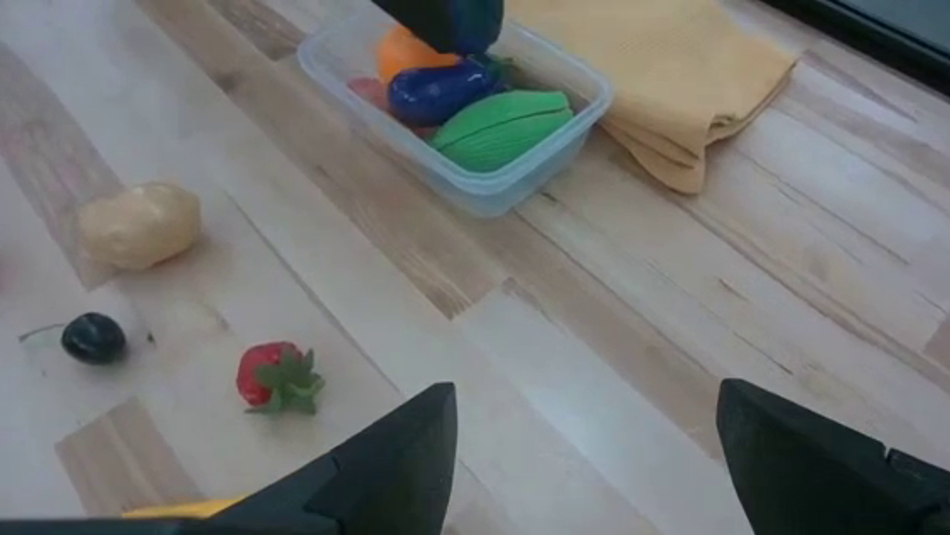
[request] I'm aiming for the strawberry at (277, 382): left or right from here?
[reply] left
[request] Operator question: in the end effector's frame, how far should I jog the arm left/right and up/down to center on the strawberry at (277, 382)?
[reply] left by 12.8 centimeters, down by 6.3 centimeters
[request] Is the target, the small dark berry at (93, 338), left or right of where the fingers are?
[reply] left
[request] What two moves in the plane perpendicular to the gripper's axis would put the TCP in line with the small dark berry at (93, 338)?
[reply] left by 22.5 centimeters, down by 5.0 centimeters
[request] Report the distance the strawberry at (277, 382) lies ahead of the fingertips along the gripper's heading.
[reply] 12.4 centimeters
